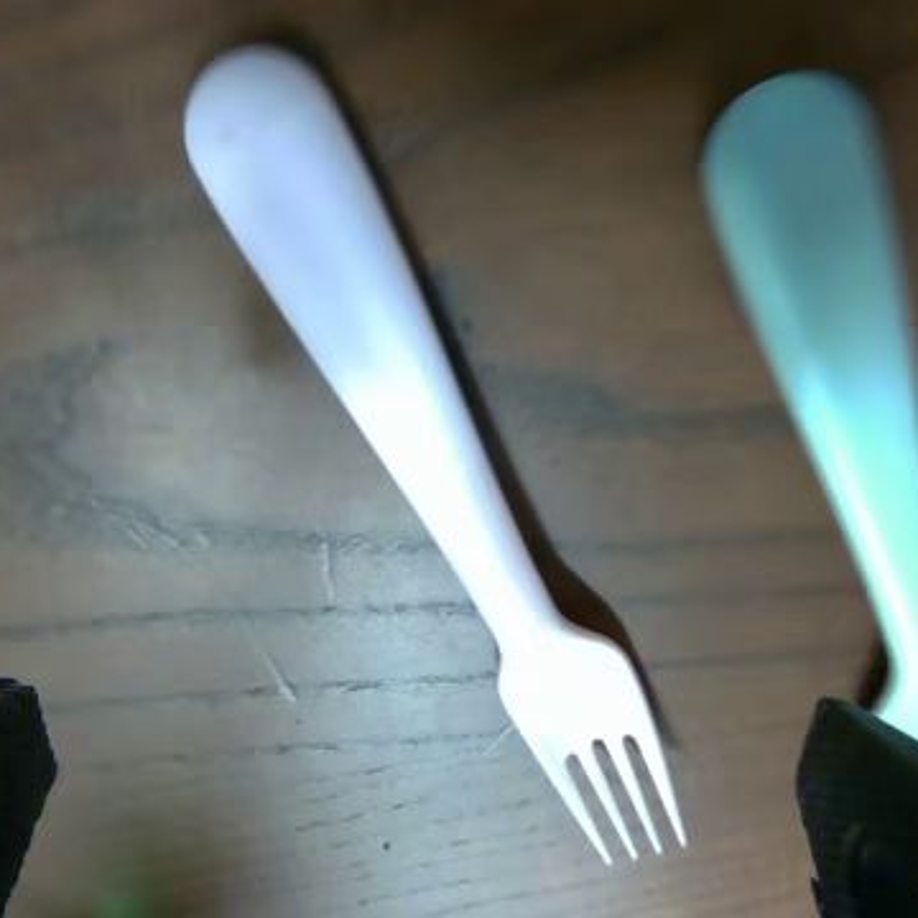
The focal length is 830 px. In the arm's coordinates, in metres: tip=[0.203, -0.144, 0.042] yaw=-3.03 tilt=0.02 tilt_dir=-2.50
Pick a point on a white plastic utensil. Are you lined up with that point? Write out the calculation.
White plastic utensil: at (274, 151)
Spot straight below the gripper: (407, 515)
Error right in the image ≈ -0.018 m
Error up in the image ≈ 0.062 m
Image right, in the arm's axes = (cos(yaw), sin(yaw)) = (cos(-3.03), sin(-3.03)) = (-0.994, -0.111)
Image up, in the arm's axes = (-sin(yaw), cos(yaw)) = (0.111, -0.994)
Move = error right × image right + error up × image up = -0.018 × (-0.994, -0.111) + 0.062 × (0.111, -0.994) = (0.025, -0.060) m
Goal = tip + move = (0.203, -0.144) + (0.025, -0.060) = (0.228, -0.204) m
Distance to move = √(0.025² + (-0.060)²) = 0.065 m
Lined up (within 0.02 m)? 0.065 ≥ 0.02, so no
